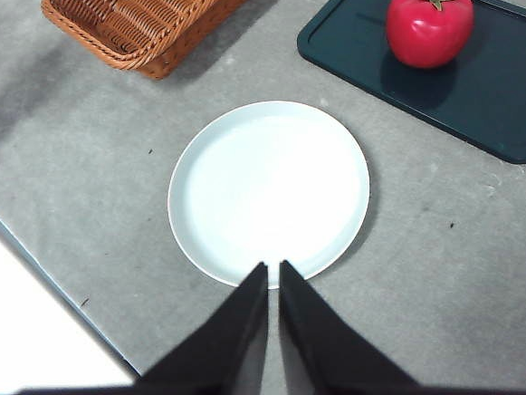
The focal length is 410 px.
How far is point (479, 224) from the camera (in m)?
0.342
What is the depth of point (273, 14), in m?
0.488
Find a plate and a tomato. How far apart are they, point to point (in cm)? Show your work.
Plate: pixel (270, 192), depth: about 38.4 cm
Tomato: pixel (428, 22), depth: about 35.6 cm
Difference in the image plane: about 20.3 cm
Depth difference = 38.4 - 35.6 = 2.8 cm
Straight-line distance = sqrt(difference in the image plane^2 + depth difference^2) = sqrt(20.3^2 + 2.8^2) = 20.5 cm
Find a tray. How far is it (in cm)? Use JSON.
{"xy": [481, 86], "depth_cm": 39.2}
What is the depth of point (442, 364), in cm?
30.4
